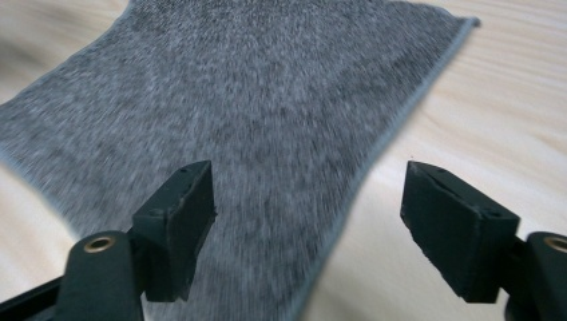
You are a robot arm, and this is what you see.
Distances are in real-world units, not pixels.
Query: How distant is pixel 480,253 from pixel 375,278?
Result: 7.8cm.
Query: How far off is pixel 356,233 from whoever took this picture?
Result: 14.8cm.
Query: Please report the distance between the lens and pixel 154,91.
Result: 22.0cm.
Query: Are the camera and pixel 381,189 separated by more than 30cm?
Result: No.
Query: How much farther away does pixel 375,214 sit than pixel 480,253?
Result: 8.5cm.
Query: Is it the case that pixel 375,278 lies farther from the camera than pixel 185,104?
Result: No.
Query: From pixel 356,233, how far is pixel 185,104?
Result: 14.6cm.
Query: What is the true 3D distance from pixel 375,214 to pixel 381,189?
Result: 1.5cm.
